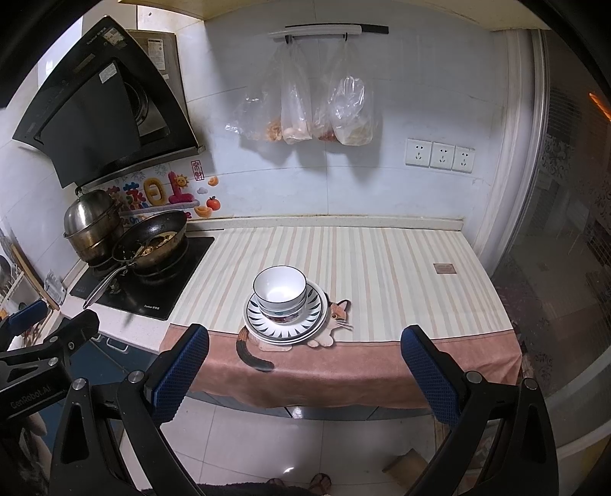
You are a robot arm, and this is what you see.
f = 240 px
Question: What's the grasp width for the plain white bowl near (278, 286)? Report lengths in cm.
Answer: About 11.0 centimetres.

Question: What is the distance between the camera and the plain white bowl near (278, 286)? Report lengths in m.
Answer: 0.522 metres from the camera.

